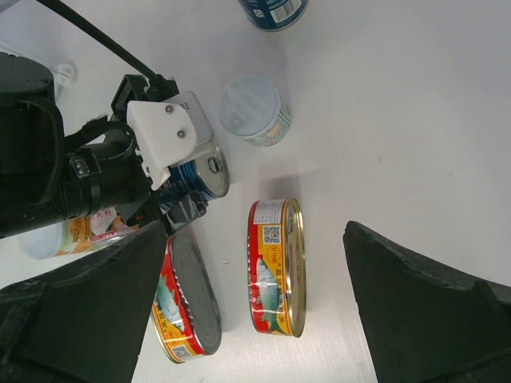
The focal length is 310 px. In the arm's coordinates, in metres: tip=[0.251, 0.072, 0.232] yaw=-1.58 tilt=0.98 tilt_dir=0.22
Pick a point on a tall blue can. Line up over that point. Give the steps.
Tall blue can: pixel (270, 15)
Going straight down, the gripper lands at: (317, 215)
Offset right in the image ≈ -0.048 m
Offset up in the image ≈ 0.232 m
Image right, in the arm's axes = (cos(yaw), sin(yaw)) = (cos(-1.58), sin(-1.58)) = (-0.009, -1.000)
Image up, in the arm's axes = (-sin(yaw), cos(yaw)) = (1.000, -0.009)
Move = offset right · image right + offset up · image up = -0.048 · (-0.009, -1.000) + 0.232 · (1.000, -0.009) = (0.232, 0.046) m
Target = tip + move = (0.251, 0.072) + (0.232, 0.046) = (0.483, 0.118) m
Distance to move = √(0.232² + 0.046²) = 0.237 m
Lined up to begin with (within 0.02 m)? 0.237 ≥ 0.02, so no
